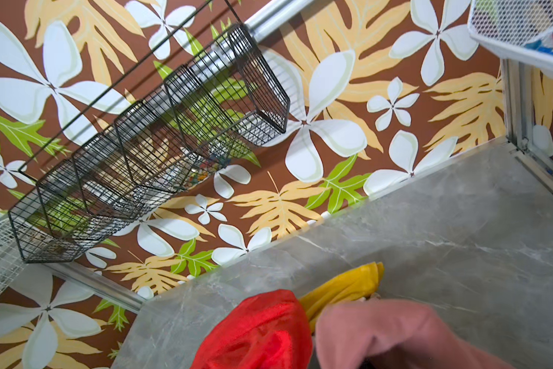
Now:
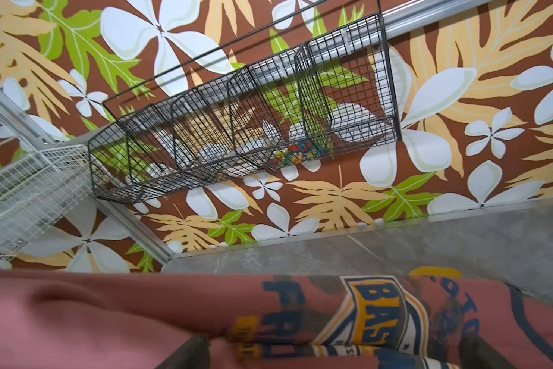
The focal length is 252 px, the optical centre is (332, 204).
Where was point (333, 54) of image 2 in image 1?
[213, 69]
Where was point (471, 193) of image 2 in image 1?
[398, 165]
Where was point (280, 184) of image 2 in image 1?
[221, 204]
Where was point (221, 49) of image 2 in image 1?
[113, 90]
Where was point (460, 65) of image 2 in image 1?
[338, 50]
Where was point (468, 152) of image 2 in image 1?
[378, 127]
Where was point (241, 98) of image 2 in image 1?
[153, 131]
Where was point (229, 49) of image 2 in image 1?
[123, 89]
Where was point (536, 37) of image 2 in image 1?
[392, 7]
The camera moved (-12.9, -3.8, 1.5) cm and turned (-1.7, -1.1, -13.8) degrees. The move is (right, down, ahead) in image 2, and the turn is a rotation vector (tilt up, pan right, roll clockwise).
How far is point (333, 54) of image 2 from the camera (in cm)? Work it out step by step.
Same point in image 1: (213, 69)
Lens distortion: small, but non-square pixels can throw off triangulation
Estimated depth ≈ 38.9 cm
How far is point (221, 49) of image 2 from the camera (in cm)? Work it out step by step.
Same point in image 1: (113, 90)
Lens distortion: small, but non-square pixels can throw off triangulation
Estimated depth ≈ 43.5 cm
